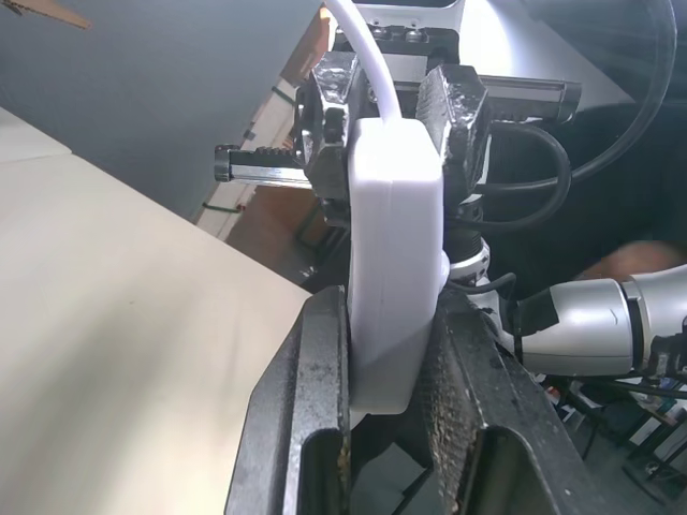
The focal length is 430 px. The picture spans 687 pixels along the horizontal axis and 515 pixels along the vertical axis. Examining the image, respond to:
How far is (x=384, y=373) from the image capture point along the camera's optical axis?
79mm

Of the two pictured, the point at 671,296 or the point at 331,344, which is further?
the point at 671,296

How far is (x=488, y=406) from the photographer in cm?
6.0

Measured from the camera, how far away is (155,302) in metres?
0.392

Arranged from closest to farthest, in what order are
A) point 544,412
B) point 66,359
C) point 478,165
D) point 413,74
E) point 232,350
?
point 544,412 < point 478,165 < point 413,74 < point 66,359 < point 232,350

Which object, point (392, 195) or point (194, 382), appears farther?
point (194, 382)

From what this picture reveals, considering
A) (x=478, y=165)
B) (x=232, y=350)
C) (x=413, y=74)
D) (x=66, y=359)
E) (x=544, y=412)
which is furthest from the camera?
(x=232, y=350)

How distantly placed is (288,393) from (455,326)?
0.096 feet

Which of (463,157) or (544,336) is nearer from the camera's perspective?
(463,157)

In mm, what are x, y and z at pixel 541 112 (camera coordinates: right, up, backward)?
(73, 54, -154)

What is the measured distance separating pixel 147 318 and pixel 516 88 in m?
0.334

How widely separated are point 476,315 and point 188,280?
0.437 meters

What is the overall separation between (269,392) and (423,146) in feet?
0.161

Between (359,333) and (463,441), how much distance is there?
25 mm

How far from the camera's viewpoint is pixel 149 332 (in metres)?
0.350

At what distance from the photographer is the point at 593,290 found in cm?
30.8

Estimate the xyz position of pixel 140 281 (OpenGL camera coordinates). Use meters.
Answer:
(-0.196, -0.022, -0.407)

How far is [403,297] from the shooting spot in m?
0.073

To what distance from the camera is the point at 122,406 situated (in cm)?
27.0

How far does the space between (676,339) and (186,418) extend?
33.5 centimetres

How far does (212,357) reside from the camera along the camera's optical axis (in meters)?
0.370

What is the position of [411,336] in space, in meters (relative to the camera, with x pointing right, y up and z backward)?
(0.012, -0.014, -0.076)

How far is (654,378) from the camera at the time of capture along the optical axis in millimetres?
303
